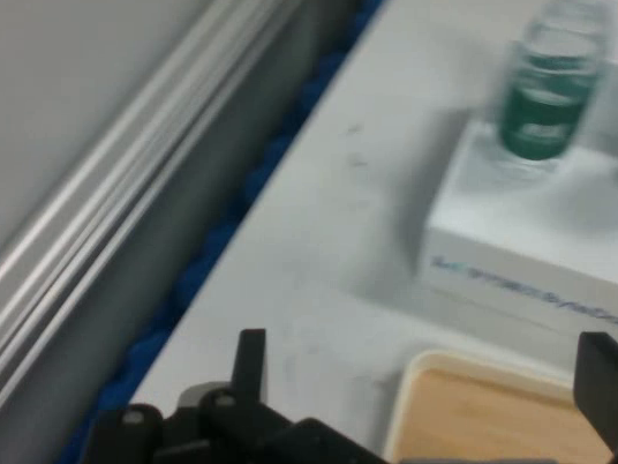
Query: For this photo, is the surface at 201,229 or the surface at 110,315 closer to the camera? Use a full sentence.
Result: Measured from the camera, the closer of the surface at 201,229 and the surface at 110,315 is the surface at 110,315.
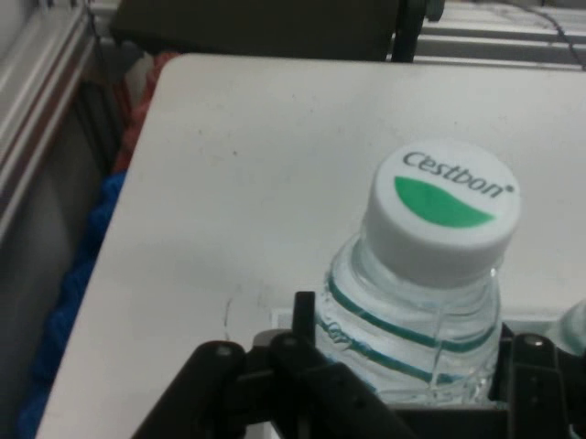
Query: For this photo, is the surface at 150,142 or the surface at 130,264 closer to the camera? Use a full sentence.
Result: Measured from the camera, the closer of the surface at 150,142 and the surface at 130,264 is the surface at 130,264.
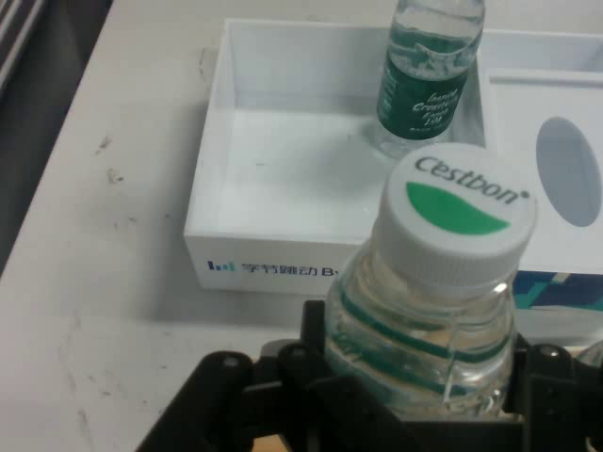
Query: For this photo, is the surface at 568,222 or the surface at 50,251 closer to the camera? Use a full sentence.
Result: Measured from the camera, the closer of the surface at 568,222 and the surface at 50,251 is the surface at 568,222.
